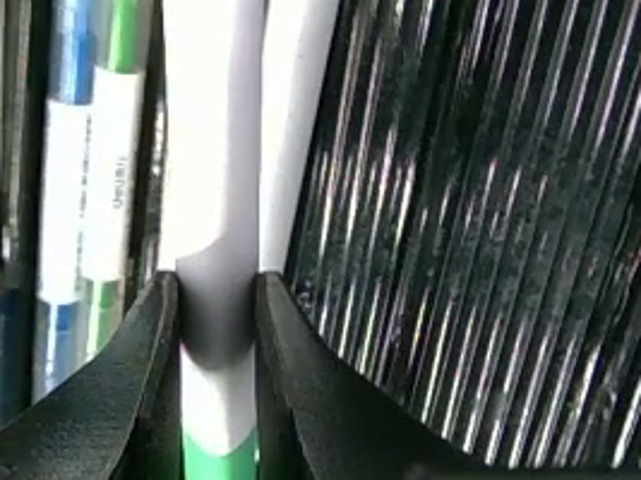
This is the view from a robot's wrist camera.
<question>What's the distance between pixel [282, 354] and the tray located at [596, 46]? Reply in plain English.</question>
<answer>Roughly 9.4 cm.</answer>
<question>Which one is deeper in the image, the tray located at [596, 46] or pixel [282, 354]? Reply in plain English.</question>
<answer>That would be the tray located at [596, 46].</answer>
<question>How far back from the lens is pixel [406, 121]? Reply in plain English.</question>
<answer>I'd say 18.3 cm.</answer>
